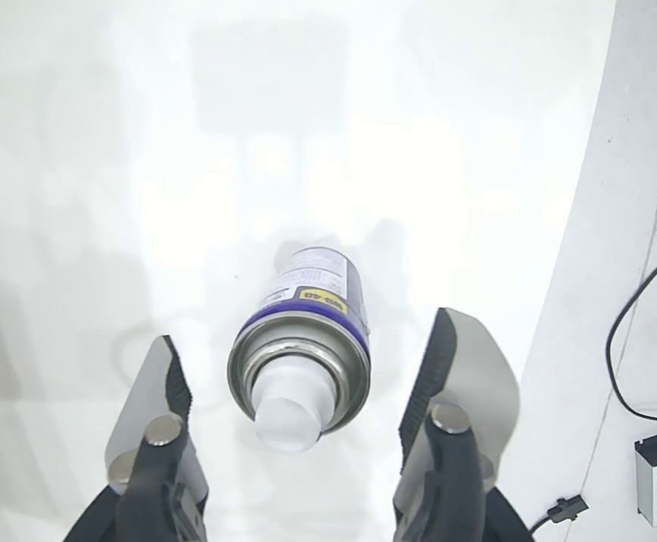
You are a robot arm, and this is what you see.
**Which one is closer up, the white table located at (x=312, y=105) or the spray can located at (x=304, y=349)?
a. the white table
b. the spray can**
b.

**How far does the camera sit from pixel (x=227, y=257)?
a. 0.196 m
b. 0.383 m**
a.

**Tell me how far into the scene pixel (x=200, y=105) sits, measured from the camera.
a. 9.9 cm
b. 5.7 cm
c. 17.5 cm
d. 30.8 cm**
c.

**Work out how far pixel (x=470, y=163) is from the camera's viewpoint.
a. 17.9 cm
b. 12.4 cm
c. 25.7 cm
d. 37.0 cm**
a.

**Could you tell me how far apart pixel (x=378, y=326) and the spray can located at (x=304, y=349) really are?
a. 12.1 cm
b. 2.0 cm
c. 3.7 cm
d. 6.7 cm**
a.

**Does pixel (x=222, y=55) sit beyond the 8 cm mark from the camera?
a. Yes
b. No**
a.

